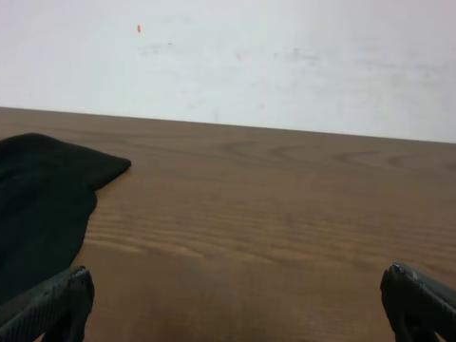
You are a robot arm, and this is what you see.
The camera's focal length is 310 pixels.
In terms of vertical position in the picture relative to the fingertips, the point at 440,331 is further down.
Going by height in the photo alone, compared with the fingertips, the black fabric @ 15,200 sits higher.
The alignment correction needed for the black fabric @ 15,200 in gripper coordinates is 26.7 cm to the left and 12.0 cm down.
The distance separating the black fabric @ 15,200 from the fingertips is 37.9 cm.
